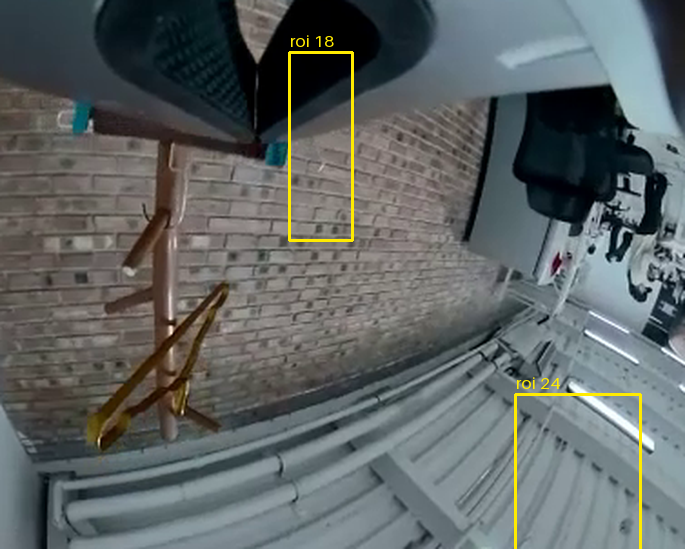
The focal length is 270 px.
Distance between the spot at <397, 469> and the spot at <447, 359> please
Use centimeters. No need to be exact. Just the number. 144
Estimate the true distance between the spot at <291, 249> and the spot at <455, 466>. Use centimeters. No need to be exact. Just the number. 199
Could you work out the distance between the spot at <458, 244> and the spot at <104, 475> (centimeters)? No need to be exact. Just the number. 247
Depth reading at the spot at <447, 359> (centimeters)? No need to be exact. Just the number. 276
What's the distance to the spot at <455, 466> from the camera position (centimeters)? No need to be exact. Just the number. 183
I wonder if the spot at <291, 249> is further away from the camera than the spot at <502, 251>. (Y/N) N.
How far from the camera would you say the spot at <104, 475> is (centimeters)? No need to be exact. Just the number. 73
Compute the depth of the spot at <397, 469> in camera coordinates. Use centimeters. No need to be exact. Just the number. 153
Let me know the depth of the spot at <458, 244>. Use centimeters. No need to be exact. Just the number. 201
